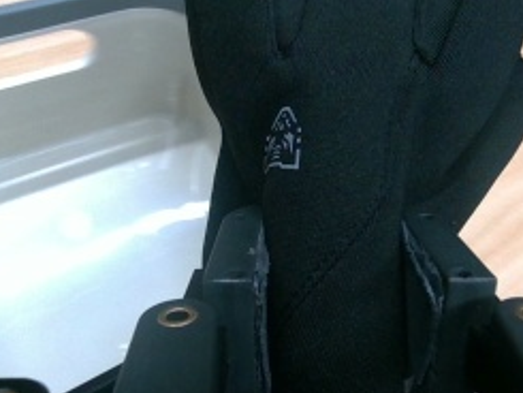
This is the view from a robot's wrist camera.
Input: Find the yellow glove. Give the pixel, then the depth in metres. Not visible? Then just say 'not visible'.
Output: not visible
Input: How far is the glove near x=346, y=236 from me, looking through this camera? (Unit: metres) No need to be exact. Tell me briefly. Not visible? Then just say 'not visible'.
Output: It's roughly 0.09 m from the lens.
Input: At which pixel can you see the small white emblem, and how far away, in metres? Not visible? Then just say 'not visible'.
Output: x=280, y=137, 0.10 m
